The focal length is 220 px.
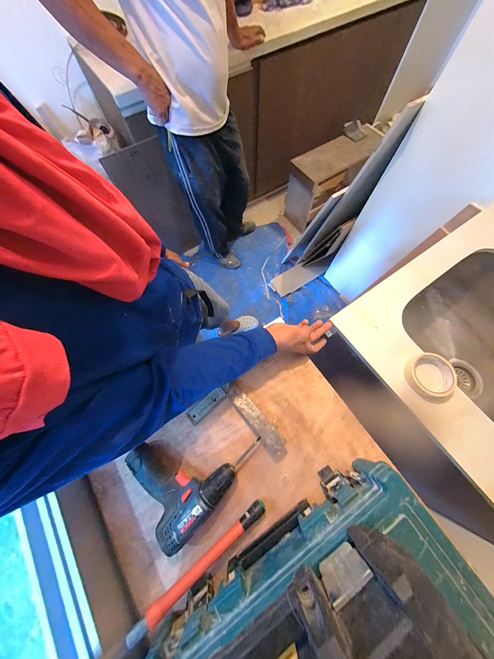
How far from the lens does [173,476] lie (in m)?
0.414

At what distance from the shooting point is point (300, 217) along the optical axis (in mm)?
1626

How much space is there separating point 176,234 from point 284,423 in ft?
5.512

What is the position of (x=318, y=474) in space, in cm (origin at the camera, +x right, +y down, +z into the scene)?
(14.4, 29.1, 43.5)

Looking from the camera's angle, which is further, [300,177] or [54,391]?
[300,177]

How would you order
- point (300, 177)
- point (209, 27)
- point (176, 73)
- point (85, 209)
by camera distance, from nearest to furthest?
point (85, 209)
point (209, 27)
point (176, 73)
point (300, 177)

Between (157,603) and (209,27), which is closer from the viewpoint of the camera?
(157,603)

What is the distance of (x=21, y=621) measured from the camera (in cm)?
103.0

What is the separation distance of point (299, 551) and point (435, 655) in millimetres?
173

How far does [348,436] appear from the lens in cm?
46.3

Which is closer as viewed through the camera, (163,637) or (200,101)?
(163,637)

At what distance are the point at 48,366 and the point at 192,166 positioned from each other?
39.12 inches

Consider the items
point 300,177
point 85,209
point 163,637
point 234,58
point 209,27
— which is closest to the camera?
point 85,209

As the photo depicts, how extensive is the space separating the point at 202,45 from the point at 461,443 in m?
1.236

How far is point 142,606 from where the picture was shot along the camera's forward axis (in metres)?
0.375

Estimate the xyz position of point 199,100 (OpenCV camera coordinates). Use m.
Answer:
(-0.161, -0.776, 0.732)

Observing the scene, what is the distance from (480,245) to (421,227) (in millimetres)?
521

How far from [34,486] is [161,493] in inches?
9.33

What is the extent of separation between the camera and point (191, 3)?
56.6cm

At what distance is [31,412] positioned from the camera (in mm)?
164

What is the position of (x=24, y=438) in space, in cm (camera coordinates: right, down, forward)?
(-19.0, 9.3, 18.4)

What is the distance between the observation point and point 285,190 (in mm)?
1651

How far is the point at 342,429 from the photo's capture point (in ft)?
1.526
